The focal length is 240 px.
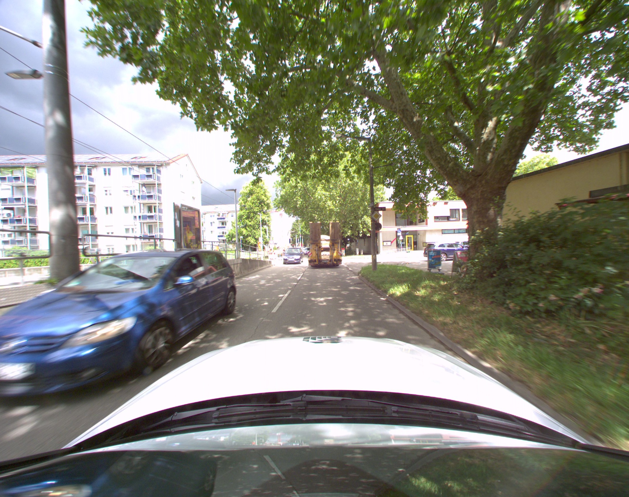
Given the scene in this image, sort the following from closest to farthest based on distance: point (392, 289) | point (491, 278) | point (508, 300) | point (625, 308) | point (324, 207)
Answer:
point (625, 308) < point (508, 300) < point (491, 278) < point (392, 289) < point (324, 207)

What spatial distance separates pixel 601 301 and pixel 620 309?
290 mm

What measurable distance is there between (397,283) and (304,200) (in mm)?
32786

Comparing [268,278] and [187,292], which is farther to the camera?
[268,278]

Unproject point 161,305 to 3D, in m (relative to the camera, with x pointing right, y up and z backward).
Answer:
(-2.31, -0.84, -3.45)

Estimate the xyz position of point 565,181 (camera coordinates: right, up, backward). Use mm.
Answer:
(9381, 2464, -8962)

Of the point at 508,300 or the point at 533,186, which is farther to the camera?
the point at 533,186

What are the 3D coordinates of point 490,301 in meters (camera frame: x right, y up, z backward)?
(3.52, -1.10, -4.82)

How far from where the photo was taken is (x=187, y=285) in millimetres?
3913

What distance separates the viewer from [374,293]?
785cm

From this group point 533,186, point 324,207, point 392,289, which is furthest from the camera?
point 324,207

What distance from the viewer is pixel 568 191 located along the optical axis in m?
8.85

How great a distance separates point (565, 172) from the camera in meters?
8.95

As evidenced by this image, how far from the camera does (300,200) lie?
37007 millimetres

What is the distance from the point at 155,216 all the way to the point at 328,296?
34347mm

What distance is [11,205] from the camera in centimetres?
3141

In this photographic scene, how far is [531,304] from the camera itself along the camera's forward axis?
12.5 ft

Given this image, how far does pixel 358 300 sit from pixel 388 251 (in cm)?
3417

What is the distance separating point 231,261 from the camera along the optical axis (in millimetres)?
6146

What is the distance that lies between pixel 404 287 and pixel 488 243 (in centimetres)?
233

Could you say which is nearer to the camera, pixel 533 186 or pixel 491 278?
pixel 491 278

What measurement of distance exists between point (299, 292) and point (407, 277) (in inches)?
152

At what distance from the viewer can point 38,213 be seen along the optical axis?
33095mm
